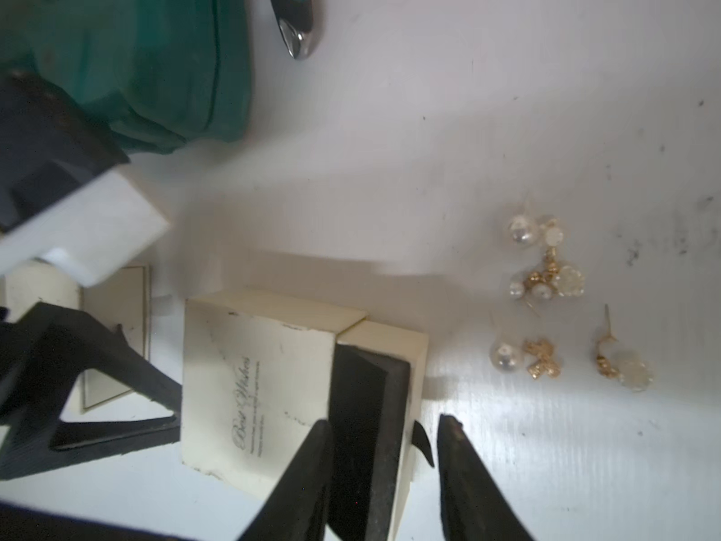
### Determine whether the spot at pixel (644, 93) is positioned at a distance of less than 6cm from the camera. True or false?
false

### How far away from the viewer does the spot at pixel (508, 138) sit in cm? Round it.
12cm

### Work out how far the spot at pixel (434, 314) is from the camera's viewpoint. Use cm. Round it.
14cm

### Find the depth of the spot at pixel (324, 59). Use cm. Round it.
15cm

### how far is the spot at pixel (197, 309) from the spot at pixel (434, 314) in real life
Use cm. Round it.
10cm

### Which one is closer to the lens, the spot at pixel (416, 325) or the spot at pixel (407, 424), in this image?
the spot at pixel (407, 424)

### Less than 30cm from the camera: is that where the spot at pixel (197, 309) is? True or false?
true

